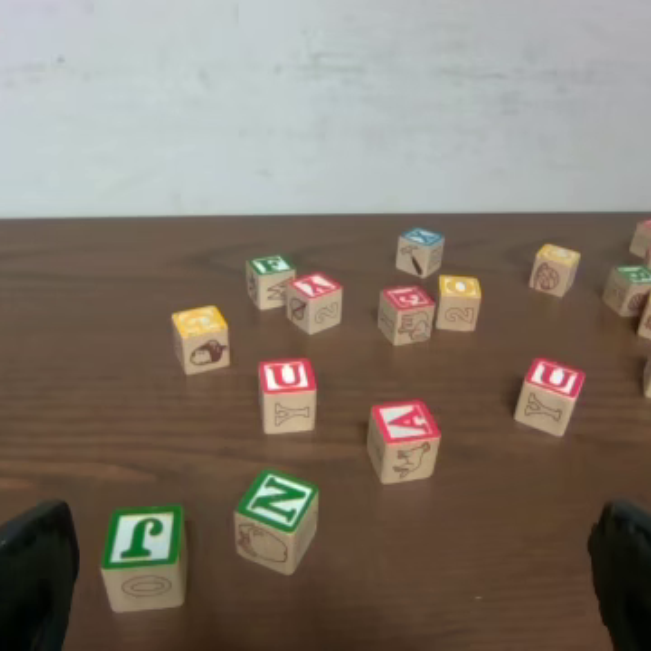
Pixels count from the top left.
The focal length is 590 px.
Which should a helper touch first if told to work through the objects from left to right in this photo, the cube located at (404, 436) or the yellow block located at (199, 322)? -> the yellow block
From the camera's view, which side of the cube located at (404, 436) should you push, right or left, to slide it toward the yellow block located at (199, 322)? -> right
